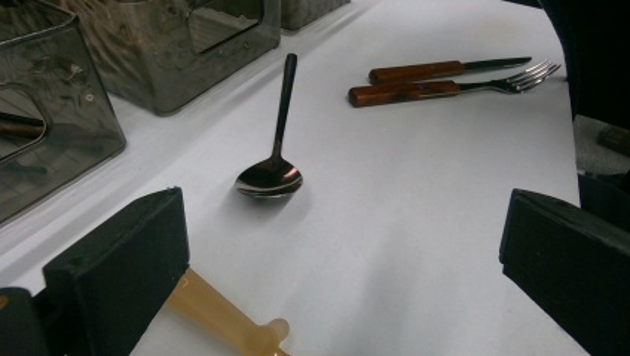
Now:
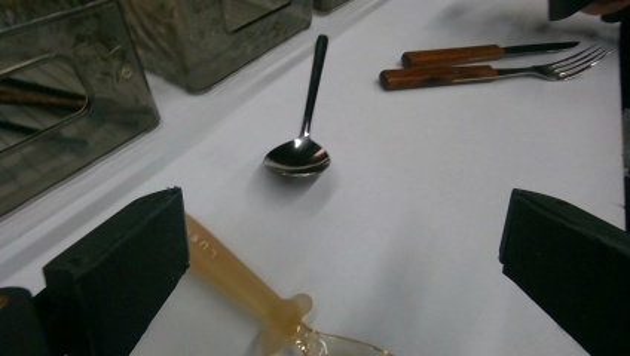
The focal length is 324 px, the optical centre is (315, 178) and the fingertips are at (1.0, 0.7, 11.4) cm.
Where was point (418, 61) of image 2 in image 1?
[385, 78]
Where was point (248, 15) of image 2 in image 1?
[217, 36]
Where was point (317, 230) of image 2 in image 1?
[291, 251]
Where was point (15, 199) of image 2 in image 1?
out of view
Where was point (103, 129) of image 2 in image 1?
[64, 156]
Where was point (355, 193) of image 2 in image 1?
[329, 211]
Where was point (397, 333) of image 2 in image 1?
[381, 352]
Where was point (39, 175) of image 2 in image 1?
out of view
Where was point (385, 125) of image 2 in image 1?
[356, 141]
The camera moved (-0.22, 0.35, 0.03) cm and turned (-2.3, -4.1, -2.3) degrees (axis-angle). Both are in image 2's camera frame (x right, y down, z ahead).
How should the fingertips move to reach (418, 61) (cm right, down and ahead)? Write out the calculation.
In image 1: (385, 78)
Lens distortion: small
Corrected for the turn = (385, 78) rotated by (2.3, 4.1, 2.3) degrees = (415, 65)
Disparity in y = 65 - 61 = 4 px, too small to triangulate
Depth ≈ 26.0 cm
Right of the camera = (x - centre x) · depth / focal length = (418 - 315) · 26.0 / 324 = 8.3 cm
Down from the camera = (y - centre y) · depth / focal length = (61 - 178) · 26.0 / 324 = -9.4 cm
From the fingertips = (right, down, depth) - fingertips = (8.3, -9.4, 26.0) - (1.0, 0.7, 11.4) = (7.3, -10.1, 14.6) cm
Between the fingers? no
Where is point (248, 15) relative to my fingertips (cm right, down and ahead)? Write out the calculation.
In image 1: (217, 36)
Lens distortion: small
Corrected for the turn = (217, 36) rotated by (2.3, 4.1, 2.3) degrees = (246, 20)
Disparity in y = 20 - 15 = 5 px, too small to triangulate
Depth ≈ 23.1 cm
Right of the camera = (x - centre x) · depth / focal length = (248 - 315) · 23.1 / 324 = -4.8 cm
Down from the camera = (y - centre y) · depth / focal length = (15 - 178) · 23.1 / 324 = -11.6 cm
From the fingertips = (right, down, depth) - fingertips = (-4.8, -11.6, 23.1) - (1.0, 0.7, 11.4) = (-5.8, -12.3, 11.7) cm
Between the fingers? no
